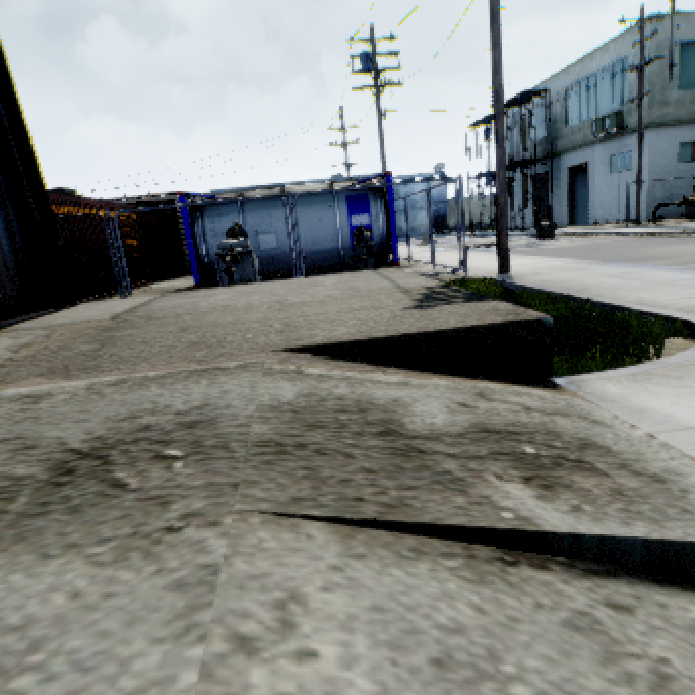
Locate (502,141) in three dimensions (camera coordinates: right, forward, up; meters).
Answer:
(3.35, 14.51, 4.29)

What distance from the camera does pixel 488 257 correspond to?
2179 centimetres

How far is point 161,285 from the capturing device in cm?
2633

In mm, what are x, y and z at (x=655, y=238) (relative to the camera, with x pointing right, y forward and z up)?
(11820, 25281, 4002)

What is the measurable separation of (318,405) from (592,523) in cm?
162

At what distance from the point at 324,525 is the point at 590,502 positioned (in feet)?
3.54

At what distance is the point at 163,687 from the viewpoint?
46.0 inches

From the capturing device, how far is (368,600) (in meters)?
1.59

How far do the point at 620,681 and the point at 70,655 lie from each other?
1246 mm

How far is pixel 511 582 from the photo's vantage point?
1.84 meters

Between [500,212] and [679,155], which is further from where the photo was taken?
[679,155]

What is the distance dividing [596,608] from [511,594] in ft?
0.85

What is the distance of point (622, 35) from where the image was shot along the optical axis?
124 ft

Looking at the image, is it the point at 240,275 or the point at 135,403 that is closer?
the point at 135,403

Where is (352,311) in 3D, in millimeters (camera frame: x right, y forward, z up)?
(63, 6717, 320)

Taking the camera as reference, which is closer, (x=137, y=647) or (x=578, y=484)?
(x=137, y=647)

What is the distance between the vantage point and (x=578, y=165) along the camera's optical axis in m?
45.5

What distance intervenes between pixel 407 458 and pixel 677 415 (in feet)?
7.09

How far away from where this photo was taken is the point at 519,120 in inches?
1861

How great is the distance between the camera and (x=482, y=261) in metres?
20.1

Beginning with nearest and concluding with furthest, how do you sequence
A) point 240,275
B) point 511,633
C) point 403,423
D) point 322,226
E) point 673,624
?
point 511,633
point 673,624
point 403,423
point 240,275
point 322,226

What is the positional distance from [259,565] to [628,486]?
1727mm

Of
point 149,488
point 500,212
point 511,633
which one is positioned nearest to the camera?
point 511,633
